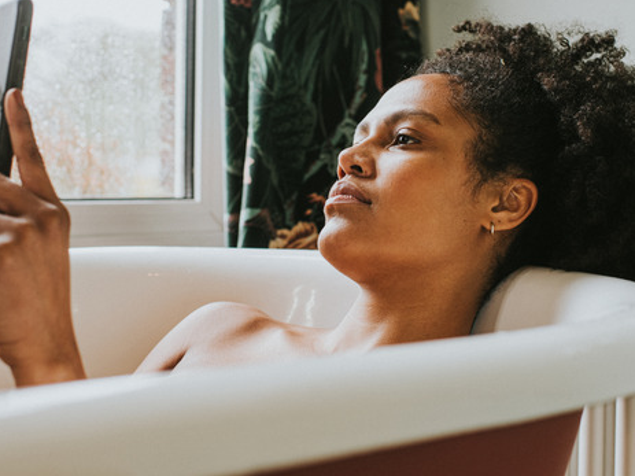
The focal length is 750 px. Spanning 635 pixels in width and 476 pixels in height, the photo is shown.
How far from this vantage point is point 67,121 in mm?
1678

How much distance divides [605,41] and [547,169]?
0.21 meters

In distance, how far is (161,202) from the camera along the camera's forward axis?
1724mm

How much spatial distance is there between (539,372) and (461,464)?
3.9 inches

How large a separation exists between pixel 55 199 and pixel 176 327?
50 cm

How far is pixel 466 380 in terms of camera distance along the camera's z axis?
416 mm

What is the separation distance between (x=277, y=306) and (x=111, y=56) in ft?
2.71

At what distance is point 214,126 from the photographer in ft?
5.93

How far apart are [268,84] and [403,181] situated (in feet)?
2.31

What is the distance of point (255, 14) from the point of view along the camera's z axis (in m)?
1.59

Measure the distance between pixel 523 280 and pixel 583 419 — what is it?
0.40m

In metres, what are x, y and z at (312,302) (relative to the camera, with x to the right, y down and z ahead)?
(-0.01, 0.11, 1.23)

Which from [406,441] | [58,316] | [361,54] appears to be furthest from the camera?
[361,54]

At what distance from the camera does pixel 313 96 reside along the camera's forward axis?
5.30 feet

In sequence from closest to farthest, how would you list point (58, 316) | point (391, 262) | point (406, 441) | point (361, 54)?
point (406, 441) → point (58, 316) → point (391, 262) → point (361, 54)

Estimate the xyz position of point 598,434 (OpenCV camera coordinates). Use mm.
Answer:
(435, 303, 1154)

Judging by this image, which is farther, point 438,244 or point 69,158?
point 69,158

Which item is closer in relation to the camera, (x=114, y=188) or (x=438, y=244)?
(x=438, y=244)

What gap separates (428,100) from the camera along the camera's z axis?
98cm

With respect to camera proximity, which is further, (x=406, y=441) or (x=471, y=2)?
(x=471, y=2)

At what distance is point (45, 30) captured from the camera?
163 centimetres

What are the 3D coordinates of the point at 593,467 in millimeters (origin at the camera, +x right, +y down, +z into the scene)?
(426, 354, 1155)

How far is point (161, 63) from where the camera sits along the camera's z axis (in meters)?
1.81
